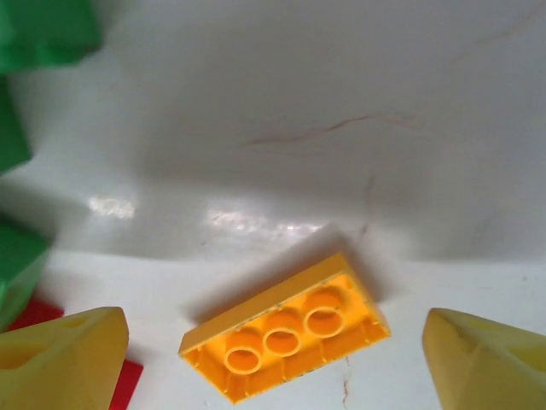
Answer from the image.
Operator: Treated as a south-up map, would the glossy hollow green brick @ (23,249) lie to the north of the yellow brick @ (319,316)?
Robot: no
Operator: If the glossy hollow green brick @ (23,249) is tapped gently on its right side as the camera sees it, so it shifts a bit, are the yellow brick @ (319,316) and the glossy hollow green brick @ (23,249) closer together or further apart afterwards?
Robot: further apart
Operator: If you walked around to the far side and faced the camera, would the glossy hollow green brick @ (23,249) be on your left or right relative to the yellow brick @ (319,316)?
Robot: right
